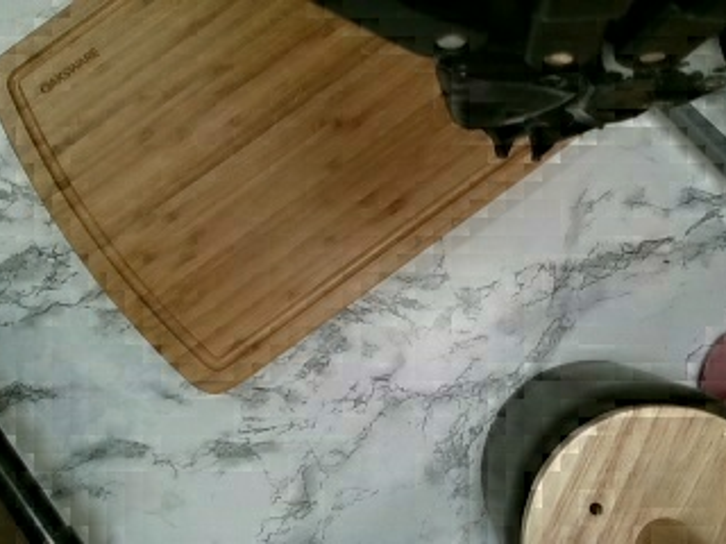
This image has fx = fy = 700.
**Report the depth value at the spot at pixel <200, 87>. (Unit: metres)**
0.512 m

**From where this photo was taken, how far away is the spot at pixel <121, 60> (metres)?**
0.518 m

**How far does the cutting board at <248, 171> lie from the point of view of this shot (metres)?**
0.507 m

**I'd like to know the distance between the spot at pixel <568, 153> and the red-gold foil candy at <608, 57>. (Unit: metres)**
not in view

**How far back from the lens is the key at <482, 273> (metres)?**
not visible

